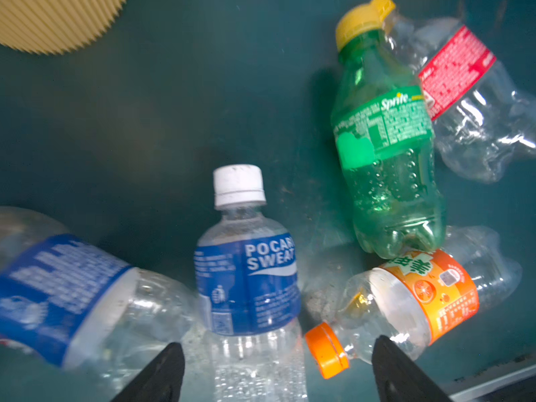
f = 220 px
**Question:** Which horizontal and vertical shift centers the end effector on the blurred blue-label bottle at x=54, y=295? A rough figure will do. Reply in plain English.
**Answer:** Roughly 10 centimetres to the left and 1 centimetre up.

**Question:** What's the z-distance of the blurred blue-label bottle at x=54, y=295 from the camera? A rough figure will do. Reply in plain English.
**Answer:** About 10 centimetres from the camera.

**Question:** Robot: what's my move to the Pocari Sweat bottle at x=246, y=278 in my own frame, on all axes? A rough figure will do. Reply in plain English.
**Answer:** You'd move 1 centimetre to the left, 1 centimetre up and 3 centimetres forward.

